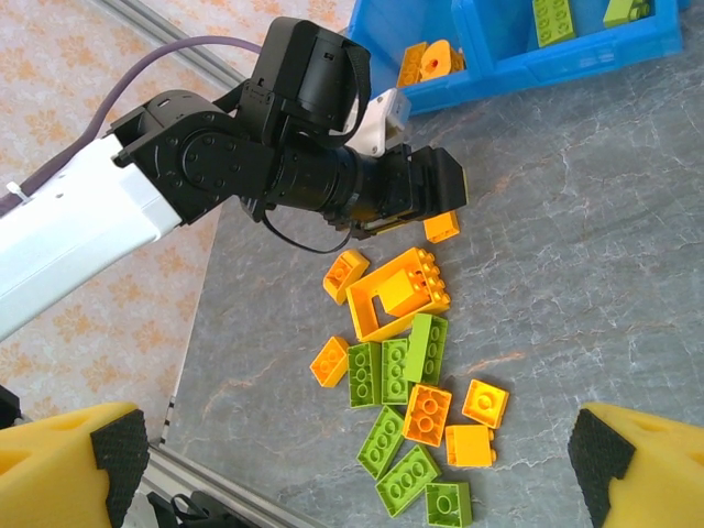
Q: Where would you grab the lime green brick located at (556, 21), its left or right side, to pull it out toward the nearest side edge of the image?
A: Right
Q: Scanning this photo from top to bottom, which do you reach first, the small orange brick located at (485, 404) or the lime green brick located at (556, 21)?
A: The lime green brick
